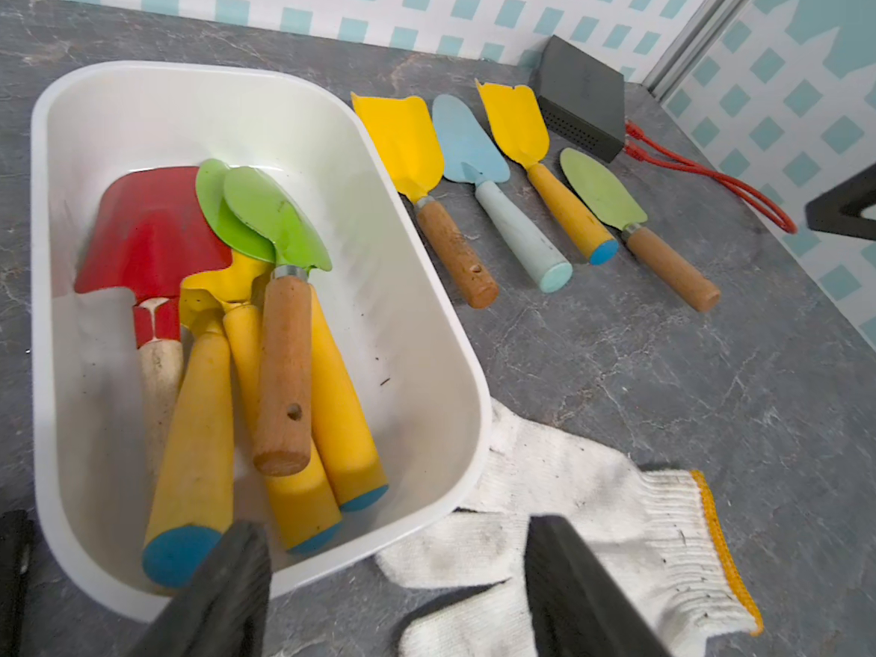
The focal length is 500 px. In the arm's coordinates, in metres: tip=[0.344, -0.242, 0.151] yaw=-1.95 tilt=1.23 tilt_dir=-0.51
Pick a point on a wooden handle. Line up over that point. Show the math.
Wooden handle: at (282, 365)
Going straight down, the gripper lands at: (271, 649)
Gap right in the image: about -0.017 m (measured parallel to the ground, though from here the point appears right of the landing spot)
Gap up in the image: about 0.084 m
Image right, in the arm's axes = (cos(yaw), sin(yaw)) = (cos(-1.95), sin(-1.95)) = (-0.370, -0.929)
Image up, in the arm's axes = (-sin(yaw), cos(yaw)) = (0.929, -0.370)
Move = gap right * image right + gap up * image up = -0.017 * (-0.370, -0.929) + 0.084 * (0.929, -0.370) = (0.084, -0.015) m
Target = tip + move = (0.344, -0.242) + (0.084, -0.015) = (0.428, -0.257) m
Distance to move = sqrt(0.084^2 + (-0.015)^2) = 0.085 m
Lined up to begin with (within 0.02 m)? 0.085 >= 0.02, so no
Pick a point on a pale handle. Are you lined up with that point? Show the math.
Pale handle: at (162, 395)
Going straight down, the gripper lands at: (271, 649)
Gap right in the image: about -0.062 m
Gap up in the image: about 0.073 m
Image right, in the arm's axes = (cos(yaw), sin(yaw)) = (cos(-1.95), sin(-1.95)) = (-0.370, -0.929)
Image up, in the arm's axes = (-sin(yaw), cos(yaw)) = (0.929, -0.370)
Move = gap right * image right + gap up * image up = -0.062 * (-0.370, -0.929) + 0.073 * (0.929, -0.370) = (0.091, 0.031) m
Target = tip + move = (0.344, -0.242) + (0.091, 0.031) = (0.435, -0.211) m
Distance to move = sqrt(0.091^2 + 0.031^2) = 0.096 m
Lined up (within 0.02 m)? 0.096 >= 0.02, so no
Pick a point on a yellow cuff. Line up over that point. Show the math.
Yellow cuff: at (723, 548)
Going straight down, the gripper lands at: (271, 649)
Gap right in the image: about 0.238 m
Gap up in the image: about 0.049 m
Image right, in the arm's axes = (cos(yaw), sin(yaw)) = (cos(-1.95), sin(-1.95)) = (-0.370, -0.929)
Image up, in the arm's axes = (-sin(yaw), cos(yaw)) = (0.929, -0.370)
Move = gap right * image right + gap up * image up = 0.238 * (-0.370, -0.929) + 0.049 * (0.929, -0.370) = (-0.043, -0.239) m
Target = tip + move = (0.344, -0.242) + (-0.043, -0.239) = (0.301, -0.481) m
Distance to move = sqrt((-0.043)^2 + (-0.239)^2) = 0.243 m
Lined up to begin with (within 0.02 m)? 0.243 >= 0.02, so no
